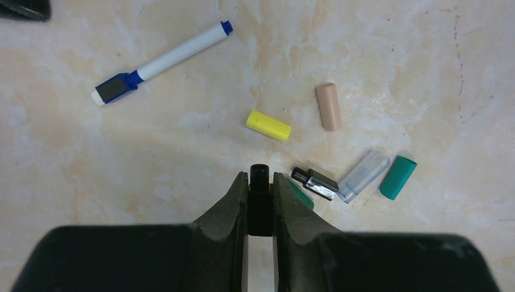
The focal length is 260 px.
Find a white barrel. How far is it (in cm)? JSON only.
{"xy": [204, 39], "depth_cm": 16.8}
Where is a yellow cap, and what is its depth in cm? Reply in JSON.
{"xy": [262, 123], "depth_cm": 17.9}
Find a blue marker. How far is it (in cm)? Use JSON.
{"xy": [122, 84], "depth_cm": 17.8}
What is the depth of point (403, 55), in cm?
16.6
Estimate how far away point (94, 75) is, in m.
0.19
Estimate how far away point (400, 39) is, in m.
0.16
